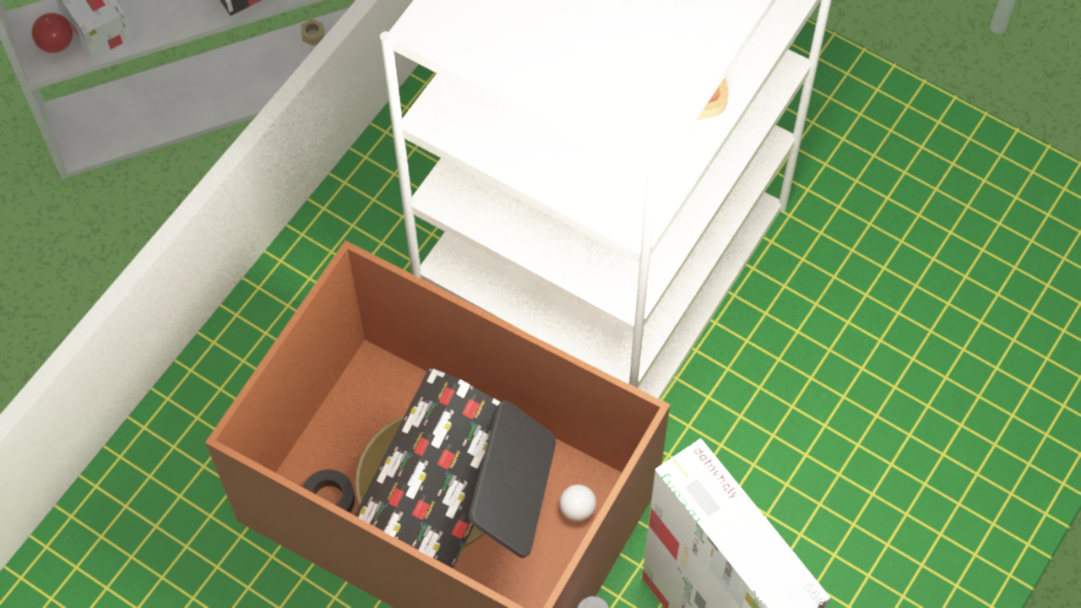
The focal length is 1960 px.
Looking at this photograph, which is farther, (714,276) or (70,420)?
(714,276)

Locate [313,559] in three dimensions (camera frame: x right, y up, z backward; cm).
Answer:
(-24.2, -27.2, -209.0)

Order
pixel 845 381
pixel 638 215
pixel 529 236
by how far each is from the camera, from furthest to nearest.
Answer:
pixel 845 381, pixel 529 236, pixel 638 215

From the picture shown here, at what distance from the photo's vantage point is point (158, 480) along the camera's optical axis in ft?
7.051

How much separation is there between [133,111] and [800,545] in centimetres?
173.6

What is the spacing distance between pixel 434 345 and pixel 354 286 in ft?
0.356

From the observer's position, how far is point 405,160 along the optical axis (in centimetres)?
187.4

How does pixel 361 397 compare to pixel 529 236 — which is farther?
pixel 361 397

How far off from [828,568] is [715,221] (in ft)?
1.283

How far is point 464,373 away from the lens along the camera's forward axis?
214.9 centimetres

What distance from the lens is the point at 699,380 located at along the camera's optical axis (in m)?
2.201

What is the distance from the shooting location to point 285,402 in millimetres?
2070

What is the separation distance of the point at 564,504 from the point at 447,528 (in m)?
0.164

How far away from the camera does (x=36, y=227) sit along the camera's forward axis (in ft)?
10.892

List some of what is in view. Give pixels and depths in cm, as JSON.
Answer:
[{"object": "phone", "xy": [513, 480], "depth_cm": 194.7}]

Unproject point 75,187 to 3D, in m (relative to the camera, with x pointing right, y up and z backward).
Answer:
(-0.796, 0.200, -3.355)

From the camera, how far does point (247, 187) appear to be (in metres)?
2.148

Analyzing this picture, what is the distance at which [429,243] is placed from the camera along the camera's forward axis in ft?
7.483
